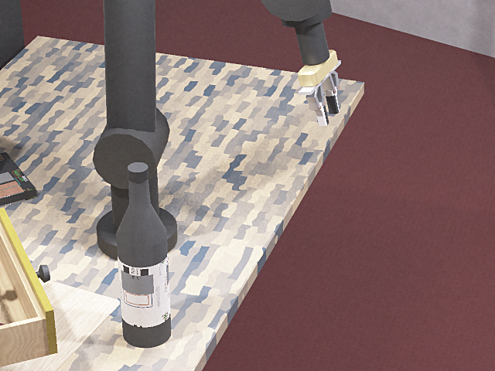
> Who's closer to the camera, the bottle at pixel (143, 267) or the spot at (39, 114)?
the bottle at pixel (143, 267)
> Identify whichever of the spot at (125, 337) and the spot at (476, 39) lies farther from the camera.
the spot at (476, 39)
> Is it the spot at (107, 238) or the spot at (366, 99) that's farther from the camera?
the spot at (366, 99)
